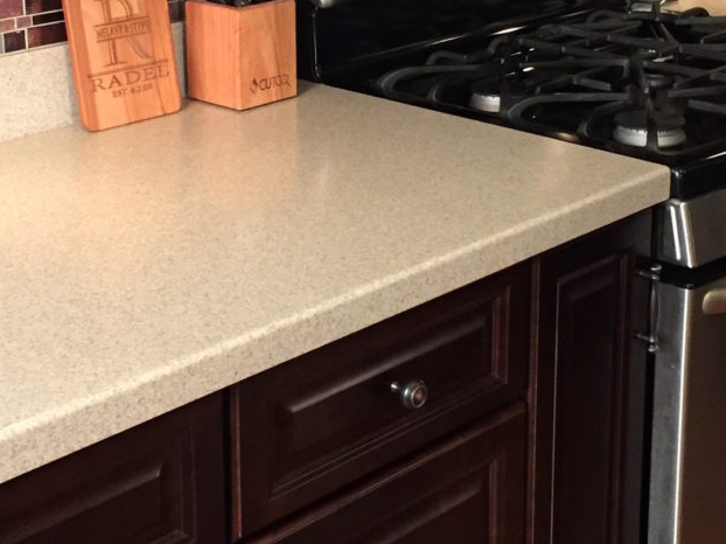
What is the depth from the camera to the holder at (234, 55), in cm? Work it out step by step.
Edge pixels: (185, 55), (296, 55)
Physical size across the line of sight: about 14.6 cm
Size in the image = 296 - 185 = 111 px
Focal length: about 1500 px
Distance = focal length * physical size / size in the image = 1500 * 14.6 / 111 = 197.3 cm
